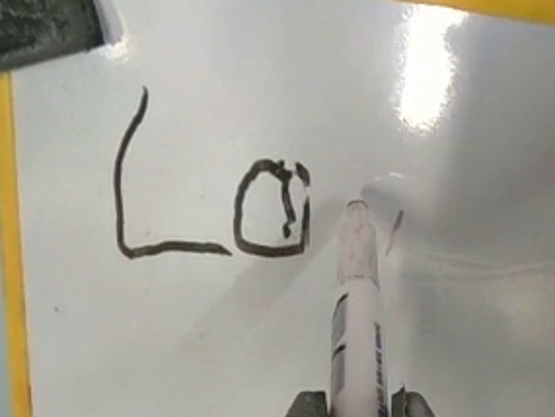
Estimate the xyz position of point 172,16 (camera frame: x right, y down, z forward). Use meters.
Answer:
(-0.023, -0.043, 0.200)

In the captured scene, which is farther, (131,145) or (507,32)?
(131,145)

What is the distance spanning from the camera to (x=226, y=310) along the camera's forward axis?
0.22 m

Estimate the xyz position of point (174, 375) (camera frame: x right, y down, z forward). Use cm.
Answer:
(-2.8, 4.5, 22.8)

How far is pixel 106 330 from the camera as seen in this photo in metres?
0.23

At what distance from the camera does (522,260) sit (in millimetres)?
192

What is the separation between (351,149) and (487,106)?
0.03m

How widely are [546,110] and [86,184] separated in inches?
4.48

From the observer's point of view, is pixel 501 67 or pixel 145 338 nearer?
pixel 501 67

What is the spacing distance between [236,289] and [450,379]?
5.9cm

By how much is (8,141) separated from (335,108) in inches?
3.35

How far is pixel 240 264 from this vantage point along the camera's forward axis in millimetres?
212

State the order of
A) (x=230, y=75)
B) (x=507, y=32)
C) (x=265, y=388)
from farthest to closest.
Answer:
(x=265, y=388) → (x=230, y=75) → (x=507, y=32)

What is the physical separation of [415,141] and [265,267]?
5.0 cm

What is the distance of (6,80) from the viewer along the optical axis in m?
0.22

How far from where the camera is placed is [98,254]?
22.4cm

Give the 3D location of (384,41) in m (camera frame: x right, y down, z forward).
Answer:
(0.024, -0.036, 0.187)

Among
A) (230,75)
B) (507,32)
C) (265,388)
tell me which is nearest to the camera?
(507,32)

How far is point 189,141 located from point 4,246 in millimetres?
62

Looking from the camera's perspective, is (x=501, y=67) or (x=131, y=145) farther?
(x=131, y=145)

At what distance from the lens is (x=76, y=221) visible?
0.22 metres

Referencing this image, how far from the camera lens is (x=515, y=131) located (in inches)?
7.24

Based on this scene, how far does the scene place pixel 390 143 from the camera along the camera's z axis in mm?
193
